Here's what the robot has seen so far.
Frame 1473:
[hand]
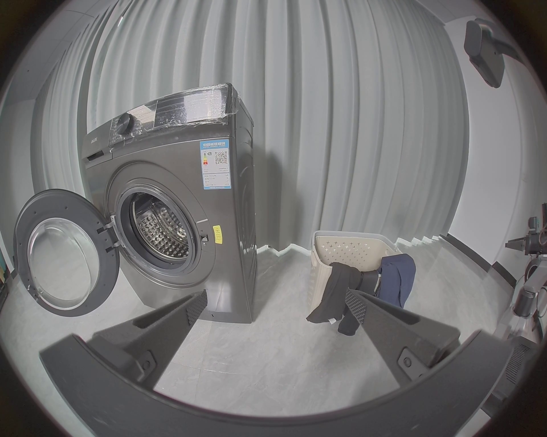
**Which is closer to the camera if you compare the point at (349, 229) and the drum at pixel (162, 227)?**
drum at pixel (162, 227)

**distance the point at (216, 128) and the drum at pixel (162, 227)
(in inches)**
24.6

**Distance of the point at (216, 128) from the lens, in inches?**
10.7

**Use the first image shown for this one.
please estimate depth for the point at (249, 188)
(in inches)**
21.4

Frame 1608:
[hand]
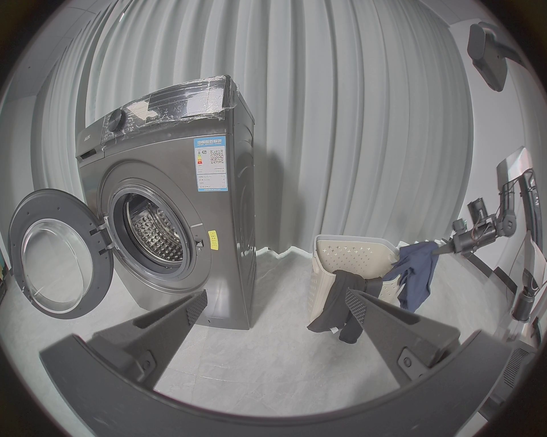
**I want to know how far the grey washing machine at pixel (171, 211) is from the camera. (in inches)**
12.5

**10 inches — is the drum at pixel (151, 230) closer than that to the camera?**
No.

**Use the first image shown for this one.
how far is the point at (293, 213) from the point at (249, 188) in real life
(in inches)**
21.8

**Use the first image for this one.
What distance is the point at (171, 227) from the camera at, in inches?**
26.7

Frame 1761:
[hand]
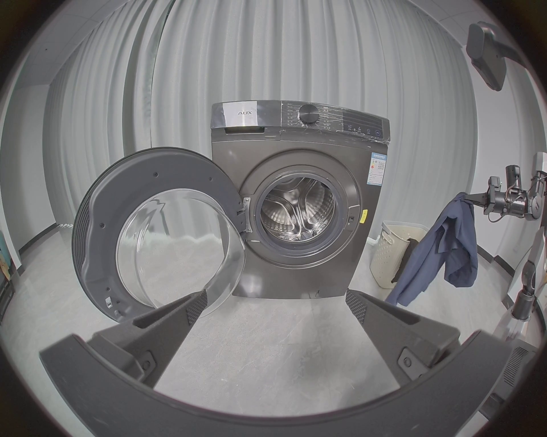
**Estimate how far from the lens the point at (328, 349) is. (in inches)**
18.0

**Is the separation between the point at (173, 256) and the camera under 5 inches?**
No.

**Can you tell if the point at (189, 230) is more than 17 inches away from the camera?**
No.

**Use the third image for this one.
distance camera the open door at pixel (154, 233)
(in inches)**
9.5

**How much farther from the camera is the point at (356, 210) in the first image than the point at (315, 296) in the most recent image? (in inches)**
12.6

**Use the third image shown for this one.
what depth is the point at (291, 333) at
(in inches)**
21.1

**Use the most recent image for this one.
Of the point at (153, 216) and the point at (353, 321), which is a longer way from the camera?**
point at (353, 321)

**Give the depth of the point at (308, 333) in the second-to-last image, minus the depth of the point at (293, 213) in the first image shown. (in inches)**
-19.9

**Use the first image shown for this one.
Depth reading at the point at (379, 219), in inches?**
39.9

